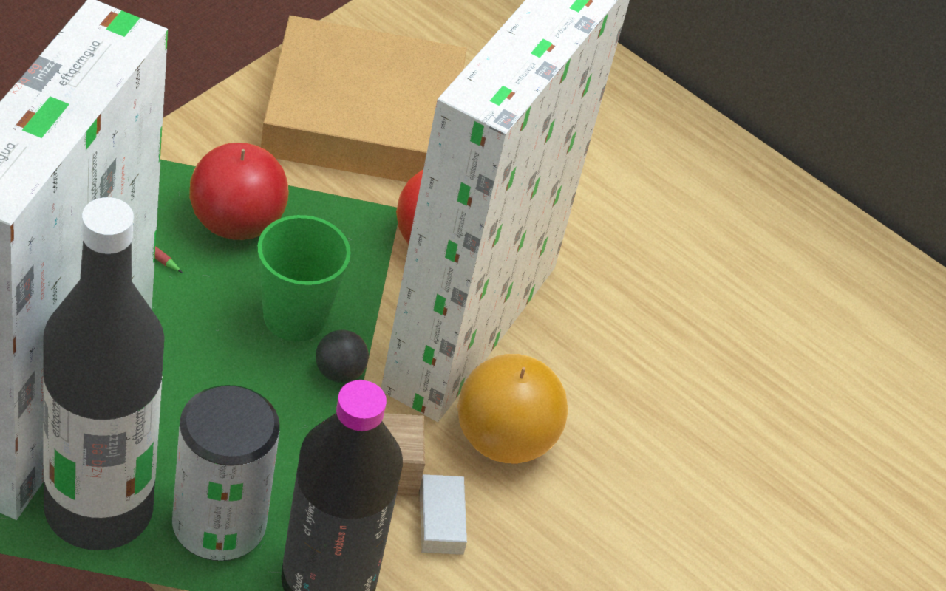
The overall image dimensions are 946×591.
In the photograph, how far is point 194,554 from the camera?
144.1 cm

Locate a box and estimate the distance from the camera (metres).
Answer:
[356,98], 1.705 metres

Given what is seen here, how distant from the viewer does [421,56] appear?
1.750m

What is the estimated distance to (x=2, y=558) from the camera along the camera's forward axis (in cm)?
232.6

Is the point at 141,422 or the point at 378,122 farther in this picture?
the point at 378,122

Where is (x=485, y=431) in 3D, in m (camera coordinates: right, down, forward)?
(0.009, 0.098, 1.490)

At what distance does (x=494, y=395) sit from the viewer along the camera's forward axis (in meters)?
1.486

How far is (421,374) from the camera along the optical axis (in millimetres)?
1521

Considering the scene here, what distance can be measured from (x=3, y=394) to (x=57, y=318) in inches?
3.01

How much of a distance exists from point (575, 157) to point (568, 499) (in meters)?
0.253

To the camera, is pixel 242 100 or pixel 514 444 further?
pixel 242 100

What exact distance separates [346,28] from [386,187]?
15.5 cm

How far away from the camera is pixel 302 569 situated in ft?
4.563

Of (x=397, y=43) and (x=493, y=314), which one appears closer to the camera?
(x=493, y=314)

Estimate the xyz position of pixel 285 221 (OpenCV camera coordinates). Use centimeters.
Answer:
(-14.0, -5.5, 155.2)

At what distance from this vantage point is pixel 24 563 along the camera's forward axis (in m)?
2.326

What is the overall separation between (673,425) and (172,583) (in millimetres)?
406

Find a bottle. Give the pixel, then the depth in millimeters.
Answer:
[102,393], 1298 millimeters

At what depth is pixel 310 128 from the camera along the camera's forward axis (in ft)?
5.494
